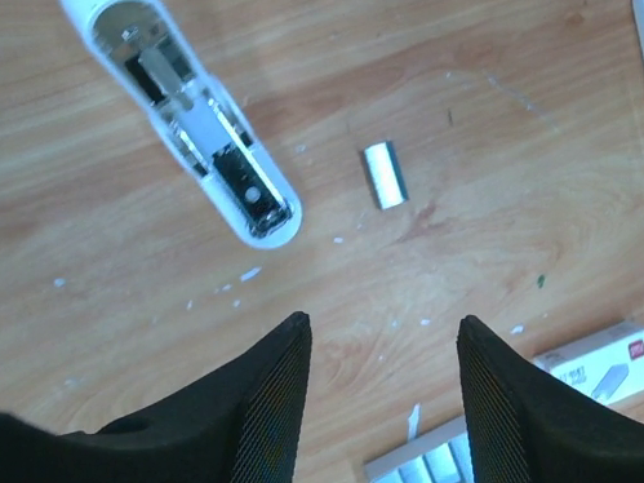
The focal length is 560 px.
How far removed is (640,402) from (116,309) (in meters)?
0.256

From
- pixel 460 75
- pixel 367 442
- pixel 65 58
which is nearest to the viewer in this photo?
pixel 65 58

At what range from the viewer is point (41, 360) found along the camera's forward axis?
0.224m

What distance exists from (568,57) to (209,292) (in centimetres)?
18.4

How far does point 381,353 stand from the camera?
0.244m

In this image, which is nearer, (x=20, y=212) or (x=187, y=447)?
(x=187, y=447)

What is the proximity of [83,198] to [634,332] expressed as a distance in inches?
9.59

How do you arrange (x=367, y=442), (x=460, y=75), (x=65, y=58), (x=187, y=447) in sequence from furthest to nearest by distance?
(x=367, y=442) > (x=460, y=75) > (x=65, y=58) > (x=187, y=447)

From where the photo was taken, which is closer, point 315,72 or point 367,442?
point 315,72

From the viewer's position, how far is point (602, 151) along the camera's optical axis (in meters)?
0.245

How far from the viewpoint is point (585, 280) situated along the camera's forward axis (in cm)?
25.5

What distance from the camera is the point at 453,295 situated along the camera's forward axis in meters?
0.245

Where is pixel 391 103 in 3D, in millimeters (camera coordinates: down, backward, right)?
(-56, -228, 29)

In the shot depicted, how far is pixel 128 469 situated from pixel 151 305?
185mm

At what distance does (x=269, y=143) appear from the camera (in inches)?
8.79

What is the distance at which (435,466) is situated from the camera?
0.811ft

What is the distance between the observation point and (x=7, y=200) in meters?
0.213

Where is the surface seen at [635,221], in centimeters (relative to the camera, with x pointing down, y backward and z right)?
(-1.0, -25.4, 15.2)

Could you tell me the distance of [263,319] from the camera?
0.234m

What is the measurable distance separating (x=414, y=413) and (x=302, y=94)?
149 millimetres

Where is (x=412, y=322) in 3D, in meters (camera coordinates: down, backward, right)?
(0.036, -0.244, 0.041)

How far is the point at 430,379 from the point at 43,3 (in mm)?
210

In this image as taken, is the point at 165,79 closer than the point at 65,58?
Yes
